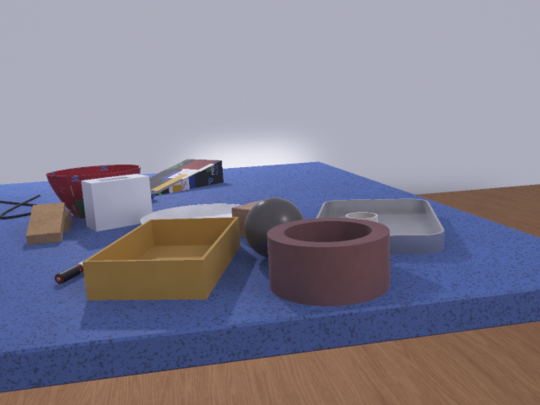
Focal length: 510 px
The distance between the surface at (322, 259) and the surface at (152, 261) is 0.144 meters.
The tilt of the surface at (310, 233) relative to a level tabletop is 90°.
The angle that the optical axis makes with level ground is 10°.
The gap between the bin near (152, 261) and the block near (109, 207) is 0.143 meters.
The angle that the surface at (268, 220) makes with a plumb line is 27°.
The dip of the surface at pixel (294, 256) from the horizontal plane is 90°.
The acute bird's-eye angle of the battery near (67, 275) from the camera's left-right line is 75°.
